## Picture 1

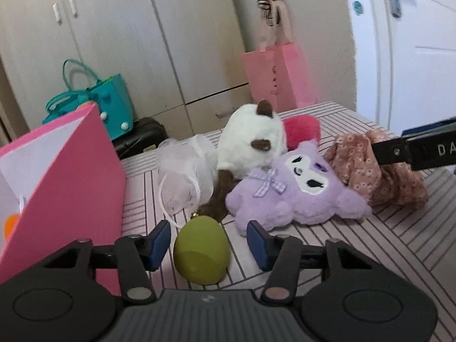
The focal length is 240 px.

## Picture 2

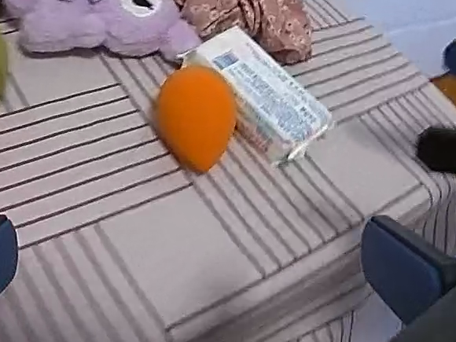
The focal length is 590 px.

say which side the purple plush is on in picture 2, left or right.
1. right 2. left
2
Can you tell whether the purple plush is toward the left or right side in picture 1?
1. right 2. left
1
